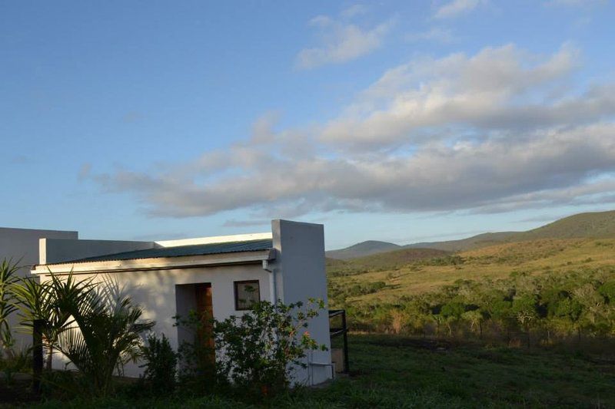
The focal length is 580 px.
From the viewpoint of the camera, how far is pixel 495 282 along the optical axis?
41.2 meters

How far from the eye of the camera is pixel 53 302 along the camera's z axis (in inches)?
430

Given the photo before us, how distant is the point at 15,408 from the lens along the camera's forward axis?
9125 mm

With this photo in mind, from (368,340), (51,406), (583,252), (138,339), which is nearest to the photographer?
(51,406)

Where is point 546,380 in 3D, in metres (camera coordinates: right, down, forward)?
(6.40, 4.70, 15.48)

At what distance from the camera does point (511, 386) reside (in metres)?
14.4

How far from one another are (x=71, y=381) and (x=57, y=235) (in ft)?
32.9

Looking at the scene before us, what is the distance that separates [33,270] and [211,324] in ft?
22.9

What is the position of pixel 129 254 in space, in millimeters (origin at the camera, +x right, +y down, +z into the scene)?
(-5158, 1448, 16797)

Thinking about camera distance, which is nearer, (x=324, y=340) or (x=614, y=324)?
(x=324, y=340)

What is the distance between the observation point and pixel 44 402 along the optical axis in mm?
9281

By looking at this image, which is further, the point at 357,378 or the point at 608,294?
the point at 608,294

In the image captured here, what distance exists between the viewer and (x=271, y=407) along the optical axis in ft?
29.4

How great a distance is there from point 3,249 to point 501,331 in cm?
1991

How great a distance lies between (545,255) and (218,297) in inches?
2257

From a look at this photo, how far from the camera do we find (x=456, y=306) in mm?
29500

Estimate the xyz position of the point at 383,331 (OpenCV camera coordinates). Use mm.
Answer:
(3570, 5920, 27047)

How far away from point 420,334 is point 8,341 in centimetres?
1722

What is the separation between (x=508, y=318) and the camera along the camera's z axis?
2694 cm

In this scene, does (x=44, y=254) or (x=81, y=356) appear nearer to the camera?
(x=81, y=356)

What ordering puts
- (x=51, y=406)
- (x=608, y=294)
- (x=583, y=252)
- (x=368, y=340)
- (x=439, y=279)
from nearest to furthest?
(x=51, y=406) < (x=368, y=340) < (x=608, y=294) < (x=439, y=279) < (x=583, y=252)

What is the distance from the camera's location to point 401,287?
48.2m

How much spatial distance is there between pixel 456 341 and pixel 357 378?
9325 mm
